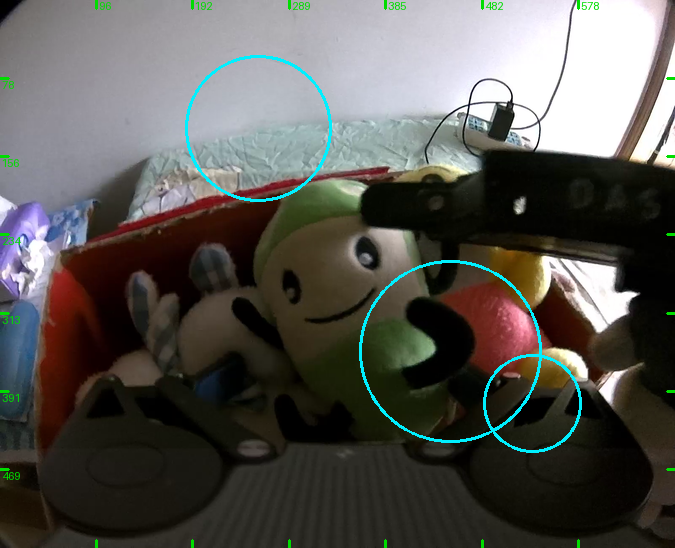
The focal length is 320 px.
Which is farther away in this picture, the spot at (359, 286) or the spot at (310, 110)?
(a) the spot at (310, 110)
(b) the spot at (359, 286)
(a)
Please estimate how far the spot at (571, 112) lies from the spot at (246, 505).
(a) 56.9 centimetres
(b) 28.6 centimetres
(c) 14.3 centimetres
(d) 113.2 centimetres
(d)
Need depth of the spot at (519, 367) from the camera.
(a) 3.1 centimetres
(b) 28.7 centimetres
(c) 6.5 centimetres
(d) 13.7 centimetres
(d)
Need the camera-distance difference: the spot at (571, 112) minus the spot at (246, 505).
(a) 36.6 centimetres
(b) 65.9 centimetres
(b)
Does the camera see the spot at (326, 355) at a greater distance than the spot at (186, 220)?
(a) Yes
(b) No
(b)
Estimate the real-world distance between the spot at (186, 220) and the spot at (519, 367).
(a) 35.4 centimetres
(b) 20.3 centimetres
(b)
